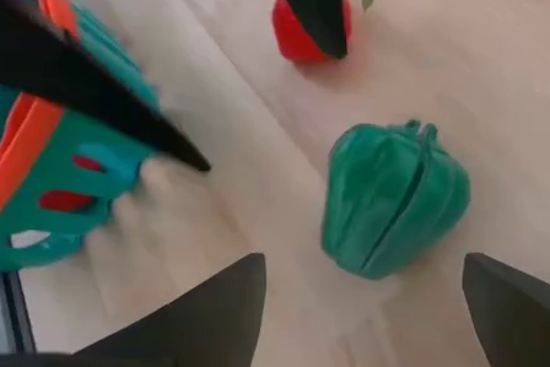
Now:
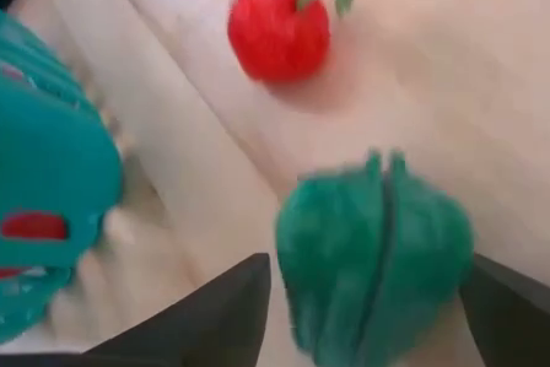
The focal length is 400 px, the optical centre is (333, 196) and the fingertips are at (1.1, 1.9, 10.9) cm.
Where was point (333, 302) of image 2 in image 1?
[362, 220]
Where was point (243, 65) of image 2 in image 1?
[281, 47]
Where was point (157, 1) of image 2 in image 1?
out of view
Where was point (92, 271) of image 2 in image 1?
[129, 212]
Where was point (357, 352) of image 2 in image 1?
[368, 260]
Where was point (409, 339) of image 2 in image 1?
[409, 257]
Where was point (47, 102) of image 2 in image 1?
[109, 54]
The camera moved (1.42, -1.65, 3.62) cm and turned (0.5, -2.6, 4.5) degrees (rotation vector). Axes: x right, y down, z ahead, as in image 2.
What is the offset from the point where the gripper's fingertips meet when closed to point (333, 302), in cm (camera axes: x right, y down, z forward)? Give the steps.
In image 1: (362, 220)
Lens distortion: small
Corrected for the turn = (362, 220) rotated by (-0.5, 2.6, -4.5) degrees = (382, 221)
Disparity in y = 221 - 302 = -81 px
Pixels from centre = 221 - 196 = 25 px
Depth = (focal length * move down - pixels from centre * move ahead) / disparity = (400 * (-1.65) - 25 * 3.62) / (-81) = (-660 - 90.5) / (-81) = -750.5 / (-81) = 9.3 cm
Right of the camera = (x - centre x) * depth / focal length = (333 - 333) * 9.3 / 400 = 0.0 cm
Down from the camera = (y - centre y) * depth / focal length = (302 - 196) * 9.3 / 400 = 2.5 cm
From the fingertips = (right, down, depth) - fingertips = (0.0, 2.5, 9.3) - (1.1, 1.9, 10.9) = (-1.1, 0.6, -1.6) cm
If I closed now, would that point be between the fingertips? yes
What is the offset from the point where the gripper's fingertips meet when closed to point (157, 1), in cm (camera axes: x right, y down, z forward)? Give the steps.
In image 1: out of view, so can't triangulate
Depth by eye ~ 22.5 cm
Right of the camera ~ -10.0 cm
Down from the camera ~ -11.1 cm
From the fingertips = (right, down, depth) - fingertips = (-10.0, -11.1, 22.5) - (1.1, 1.9, 10.9) = (-11.1, -13.0, 11.6) cm
If I closed now, would that point be between the fingertips? no
